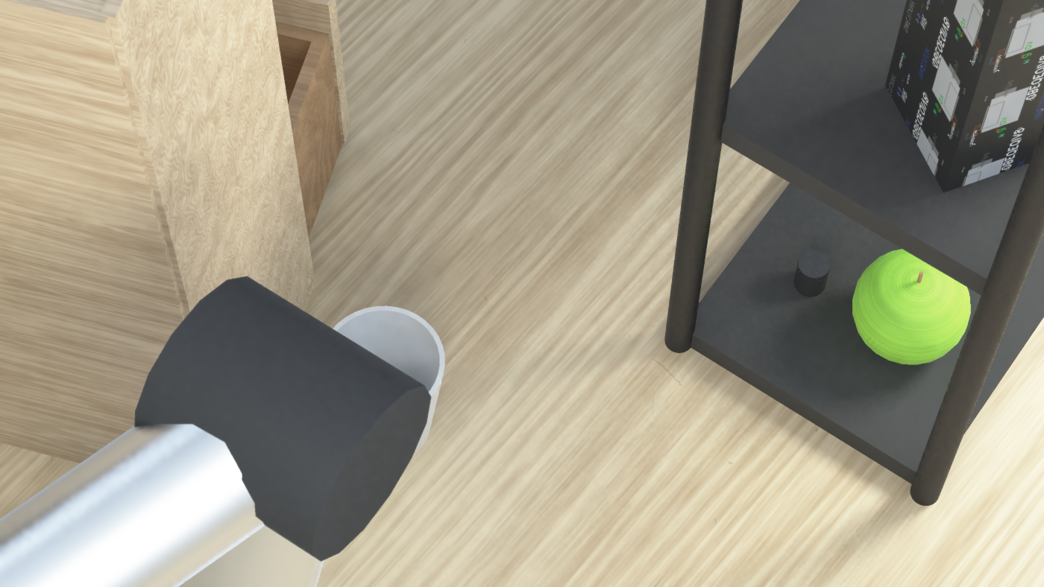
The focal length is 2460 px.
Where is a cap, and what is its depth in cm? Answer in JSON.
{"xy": [811, 273], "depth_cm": 148.3}
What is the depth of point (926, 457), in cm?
141.0
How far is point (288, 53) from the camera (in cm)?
146.8
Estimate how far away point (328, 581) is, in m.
1.44
